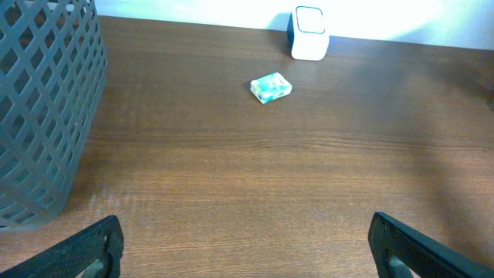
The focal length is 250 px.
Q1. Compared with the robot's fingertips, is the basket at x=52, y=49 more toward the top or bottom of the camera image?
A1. top

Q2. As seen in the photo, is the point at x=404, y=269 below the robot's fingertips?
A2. yes

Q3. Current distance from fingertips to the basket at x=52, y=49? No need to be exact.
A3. 12 inches

